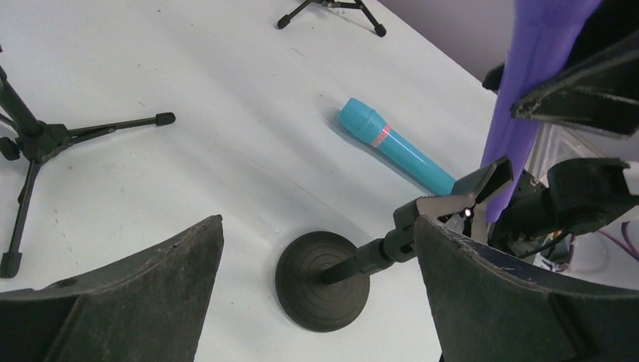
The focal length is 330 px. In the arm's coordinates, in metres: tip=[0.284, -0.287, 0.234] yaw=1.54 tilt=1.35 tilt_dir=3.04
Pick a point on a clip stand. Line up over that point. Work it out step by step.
Clip stand: pixel (43, 139)
Where the gripper would land: (254, 291)
Gap right in the image ≈ -0.210 m
Gap up in the image ≈ 0.117 m
Image right, in the arm's axes = (cos(yaw), sin(yaw)) = (cos(1.54), sin(1.54)) = (0.031, 1.000)
Image up, in the arm's axes = (-sin(yaw), cos(yaw)) = (-1.000, 0.031)
Move = gap right × image right + gap up × image up = -0.210 × (0.031, 1.000) + 0.117 × (-1.000, 0.031) = (-0.124, -0.206) m
Target = tip + move = (0.284, -0.287) + (-0.124, -0.206) = (0.160, -0.493) m
Length of the move = √((-0.124)² + (-0.206)²) = 0.240 m
Already lined up (within 0.02 m)? 0.240 ≥ 0.02, so no
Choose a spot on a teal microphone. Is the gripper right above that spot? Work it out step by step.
Teal microphone: pixel (365, 124)
Where the gripper would land: (254, 291)
Gap right in the image ≈ 0.125 m
Gap up in the image ≈ 0.216 m
Image right, in the arm's axes = (cos(yaw), sin(yaw)) = (cos(1.54), sin(1.54)) = (0.031, 1.000)
Image up, in the arm's axes = (-sin(yaw), cos(yaw)) = (-1.000, 0.031)
Move = gap right × image right + gap up × image up = 0.125 × (0.031, 1.000) + 0.216 × (-1.000, 0.031) = (-0.212, 0.132) m
Target = tip + move = (0.284, -0.287) + (-0.212, 0.132) = (0.072, -0.155) m
Length of the move = √((-0.212)² + 0.132²) = 0.250 m
Lined up (within 0.02 m)? 0.250 ≥ 0.02, so no
